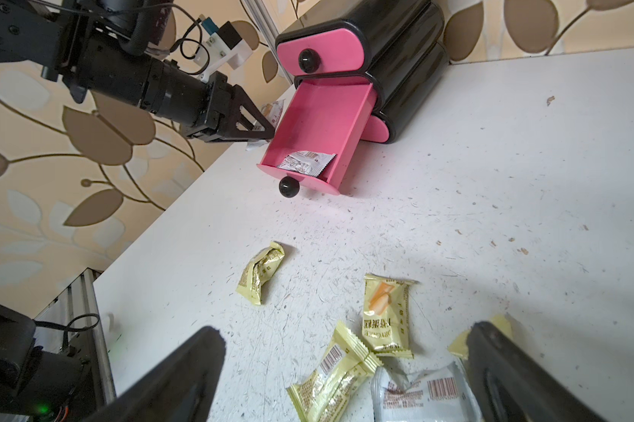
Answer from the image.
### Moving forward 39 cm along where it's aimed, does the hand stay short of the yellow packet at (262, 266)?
Nope.

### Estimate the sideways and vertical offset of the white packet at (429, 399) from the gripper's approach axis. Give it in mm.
67 mm to the right; 126 mm down.

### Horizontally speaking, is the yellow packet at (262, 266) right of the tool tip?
Nope.

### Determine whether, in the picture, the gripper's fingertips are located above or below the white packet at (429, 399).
Above.

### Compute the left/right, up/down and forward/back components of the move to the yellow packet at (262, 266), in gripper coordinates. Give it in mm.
104 mm to the left; 140 mm down; 201 mm forward.

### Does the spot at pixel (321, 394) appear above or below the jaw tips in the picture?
Below.

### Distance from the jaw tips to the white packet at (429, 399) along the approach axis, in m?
About 0.047 m.

